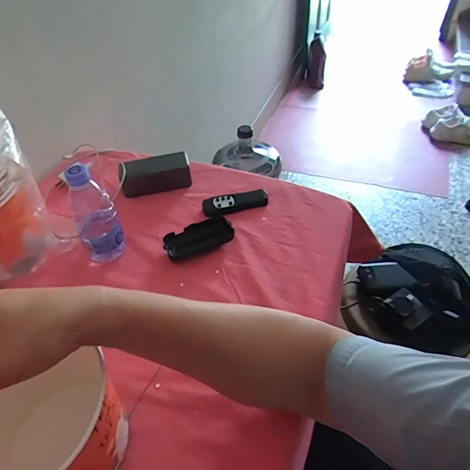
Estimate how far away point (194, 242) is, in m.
0.584
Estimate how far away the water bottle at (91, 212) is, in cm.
55.4
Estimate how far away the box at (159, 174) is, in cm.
70.5
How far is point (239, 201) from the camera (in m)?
0.650
